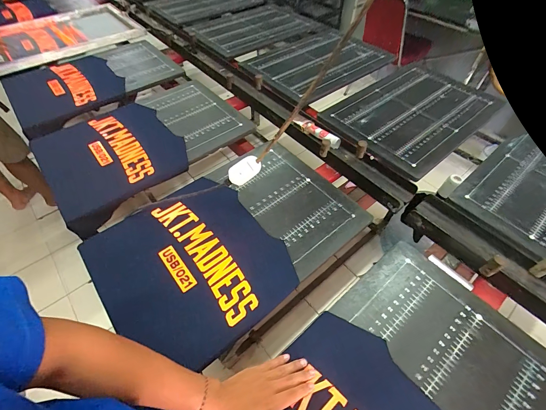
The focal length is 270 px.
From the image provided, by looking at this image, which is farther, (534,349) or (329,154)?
(329,154)

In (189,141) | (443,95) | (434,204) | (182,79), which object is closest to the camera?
(434,204)

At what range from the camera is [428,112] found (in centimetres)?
99.3

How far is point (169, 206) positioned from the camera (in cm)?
69.8

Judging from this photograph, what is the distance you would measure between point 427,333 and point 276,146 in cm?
60.2

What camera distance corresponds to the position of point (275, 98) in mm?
1107

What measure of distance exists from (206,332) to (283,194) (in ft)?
1.25

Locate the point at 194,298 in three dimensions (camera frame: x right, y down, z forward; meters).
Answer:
(-0.165, 0.196, 0.575)

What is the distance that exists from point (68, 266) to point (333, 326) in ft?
6.36

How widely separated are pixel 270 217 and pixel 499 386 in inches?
21.21

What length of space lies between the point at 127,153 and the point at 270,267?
23.52 inches

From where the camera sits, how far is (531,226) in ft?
2.23

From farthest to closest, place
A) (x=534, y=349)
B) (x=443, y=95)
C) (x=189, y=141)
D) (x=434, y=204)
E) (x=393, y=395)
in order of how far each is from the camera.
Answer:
(x=443, y=95) → (x=189, y=141) → (x=434, y=204) → (x=534, y=349) → (x=393, y=395)

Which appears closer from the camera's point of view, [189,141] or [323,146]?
[323,146]

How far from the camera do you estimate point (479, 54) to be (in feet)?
5.88

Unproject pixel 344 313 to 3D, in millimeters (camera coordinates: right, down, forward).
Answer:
(142, 217, 545)

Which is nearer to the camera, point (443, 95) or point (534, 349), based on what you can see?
point (534, 349)

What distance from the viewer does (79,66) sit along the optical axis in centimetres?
131.2

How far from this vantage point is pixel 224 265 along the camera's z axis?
614 millimetres

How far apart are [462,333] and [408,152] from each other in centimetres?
52.3

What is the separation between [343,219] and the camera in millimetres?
688

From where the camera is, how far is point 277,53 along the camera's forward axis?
4.303ft

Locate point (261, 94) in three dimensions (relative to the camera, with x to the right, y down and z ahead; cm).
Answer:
(-4.5, -44.1, 109.1)
